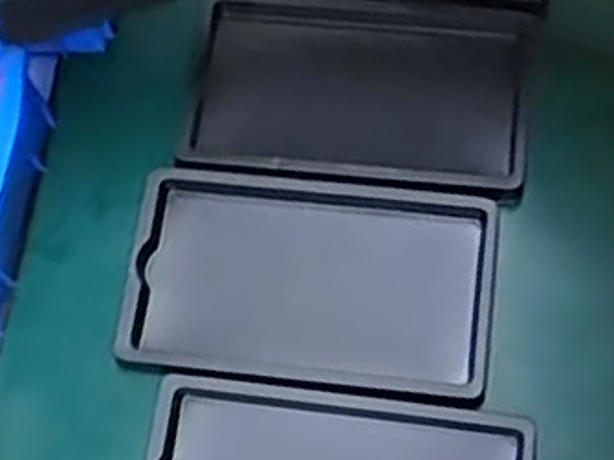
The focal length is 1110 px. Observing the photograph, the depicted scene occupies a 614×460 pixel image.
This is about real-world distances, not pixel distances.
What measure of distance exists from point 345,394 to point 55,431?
0.422 feet

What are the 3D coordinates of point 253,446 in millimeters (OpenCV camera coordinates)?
(-23, 92, 473)

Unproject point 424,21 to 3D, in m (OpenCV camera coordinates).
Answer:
(0.057, -0.101, 0.537)

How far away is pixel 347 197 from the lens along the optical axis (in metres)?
0.505

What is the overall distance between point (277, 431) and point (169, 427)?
0.150 ft

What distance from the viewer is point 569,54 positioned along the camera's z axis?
0.519 metres

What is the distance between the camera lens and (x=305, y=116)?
531 mm

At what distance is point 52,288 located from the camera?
512mm

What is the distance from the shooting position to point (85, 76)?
21.12 inches

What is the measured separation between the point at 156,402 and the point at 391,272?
0.119 meters

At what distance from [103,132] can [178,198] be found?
0.053 meters

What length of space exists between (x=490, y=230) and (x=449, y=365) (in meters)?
0.063

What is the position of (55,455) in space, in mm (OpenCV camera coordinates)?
(-109, 98, 485)

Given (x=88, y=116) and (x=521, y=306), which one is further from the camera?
(x=88, y=116)

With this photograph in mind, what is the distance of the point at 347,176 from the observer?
0.505 metres

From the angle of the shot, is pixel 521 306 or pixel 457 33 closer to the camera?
pixel 521 306

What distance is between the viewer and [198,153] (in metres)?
0.508

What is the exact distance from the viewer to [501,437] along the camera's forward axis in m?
0.465

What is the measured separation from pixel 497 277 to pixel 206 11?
0.621 ft

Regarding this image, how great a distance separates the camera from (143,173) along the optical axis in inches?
20.72
